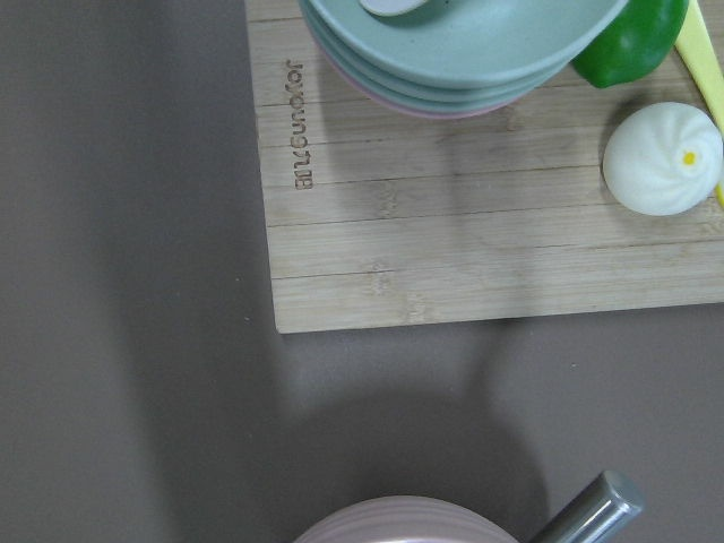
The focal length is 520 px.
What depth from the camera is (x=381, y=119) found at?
293 millimetres

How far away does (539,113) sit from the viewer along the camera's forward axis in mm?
293

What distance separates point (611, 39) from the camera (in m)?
0.248

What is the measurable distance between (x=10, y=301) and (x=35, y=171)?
83 mm

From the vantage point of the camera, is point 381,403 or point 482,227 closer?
point 482,227

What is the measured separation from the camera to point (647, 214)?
29.1 centimetres

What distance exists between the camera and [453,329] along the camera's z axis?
32.7 cm

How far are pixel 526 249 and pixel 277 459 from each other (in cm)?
20.6

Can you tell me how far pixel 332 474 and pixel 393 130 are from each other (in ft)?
0.723

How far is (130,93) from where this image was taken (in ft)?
1.001

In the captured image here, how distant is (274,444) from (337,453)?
4.1 cm

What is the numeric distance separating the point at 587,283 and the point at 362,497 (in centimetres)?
19.7

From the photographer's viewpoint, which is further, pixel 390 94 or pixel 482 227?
pixel 482 227

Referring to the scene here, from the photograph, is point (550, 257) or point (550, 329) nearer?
point (550, 257)

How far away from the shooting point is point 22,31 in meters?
0.300

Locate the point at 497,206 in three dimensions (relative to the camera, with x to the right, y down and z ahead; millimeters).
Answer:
(77, -36, 301)

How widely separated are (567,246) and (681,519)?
20.9 cm

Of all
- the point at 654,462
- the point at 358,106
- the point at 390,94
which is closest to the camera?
the point at 390,94

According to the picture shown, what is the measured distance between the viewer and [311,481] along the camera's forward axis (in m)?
0.342

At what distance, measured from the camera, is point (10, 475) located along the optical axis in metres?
0.341

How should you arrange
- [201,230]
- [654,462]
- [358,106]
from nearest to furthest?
1. [358,106]
2. [201,230]
3. [654,462]

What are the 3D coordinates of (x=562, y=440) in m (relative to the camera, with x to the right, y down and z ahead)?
(0.129, 0.111, 0.338)

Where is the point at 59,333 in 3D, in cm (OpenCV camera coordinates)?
(-19.0, 4.0, 32.6)
